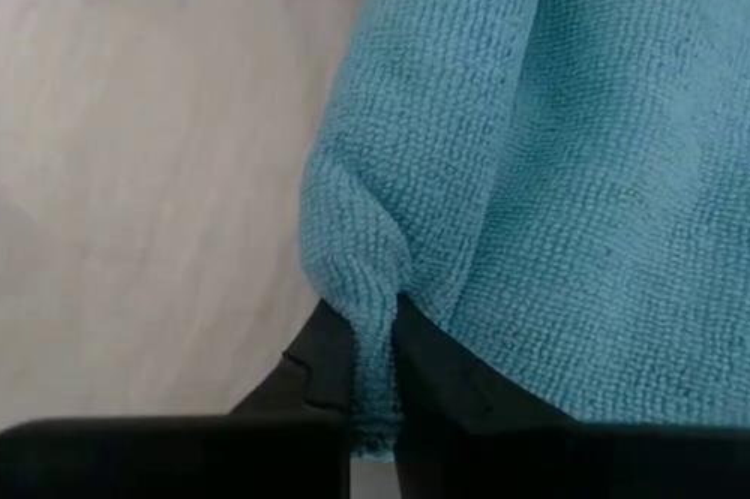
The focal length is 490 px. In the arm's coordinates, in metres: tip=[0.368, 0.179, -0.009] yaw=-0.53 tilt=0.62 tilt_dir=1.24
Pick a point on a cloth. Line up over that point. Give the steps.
Cloth: pixel (554, 186)
Spot straight below the gripper: (373, 315)
Error right in the image ≈ 0.044 m
Error up in the image ≈ 0.030 m
Image right, in the arm's axes = (cos(yaw), sin(yaw)) = (cos(-0.53), sin(-0.53)) = (0.863, -0.506)
Image up, in the arm's axes = (-sin(yaw), cos(yaw)) = (0.506, 0.863)
Move = error right · image right + error up · image up = 0.044 · (0.863, -0.506) + 0.030 · (0.506, 0.863) = (0.053, 0.004) m
New position = tip + move = (0.368, 0.179) + (0.053, 0.004) = (0.421, 0.183) m
Distance to move = √(0.053² + 0.004²) = 0.053 m
Lined up before the move (within 0.02 m)? 0.053 ≥ 0.02, so no
